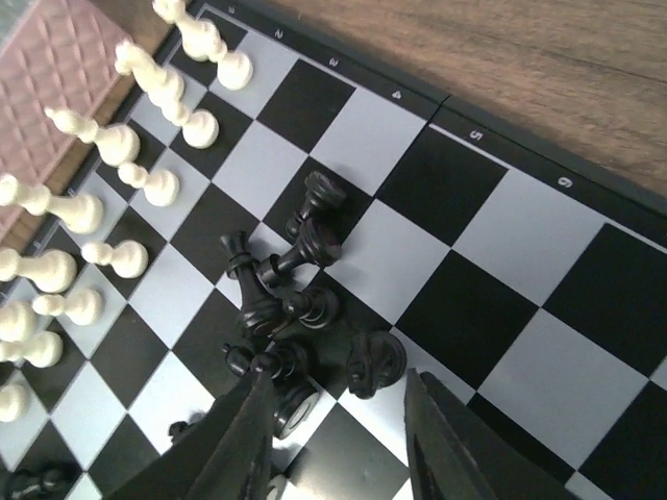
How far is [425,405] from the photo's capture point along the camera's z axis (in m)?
0.08

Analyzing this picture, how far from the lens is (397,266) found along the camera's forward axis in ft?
0.45

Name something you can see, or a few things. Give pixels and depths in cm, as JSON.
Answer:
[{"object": "pinkish tin", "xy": [52, 74], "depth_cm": 20.2}]

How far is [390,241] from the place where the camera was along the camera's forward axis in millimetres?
139

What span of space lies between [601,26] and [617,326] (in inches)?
4.25

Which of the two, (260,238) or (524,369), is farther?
(260,238)

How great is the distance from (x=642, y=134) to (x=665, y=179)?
1.7 cm

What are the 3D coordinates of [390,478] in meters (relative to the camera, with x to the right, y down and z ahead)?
(0.018, 0.071, 0.125)

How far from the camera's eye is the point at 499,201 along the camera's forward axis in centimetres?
13.0

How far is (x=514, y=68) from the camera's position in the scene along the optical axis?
15.3 cm

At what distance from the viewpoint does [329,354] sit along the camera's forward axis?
139 mm

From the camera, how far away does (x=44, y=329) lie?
188 millimetres

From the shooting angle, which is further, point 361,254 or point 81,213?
point 81,213

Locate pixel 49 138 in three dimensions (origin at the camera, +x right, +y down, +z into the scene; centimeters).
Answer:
(-15.4, -6.1, 22.0)

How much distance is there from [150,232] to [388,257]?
0.346 ft

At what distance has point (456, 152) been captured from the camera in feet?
0.45

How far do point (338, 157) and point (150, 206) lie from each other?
88mm
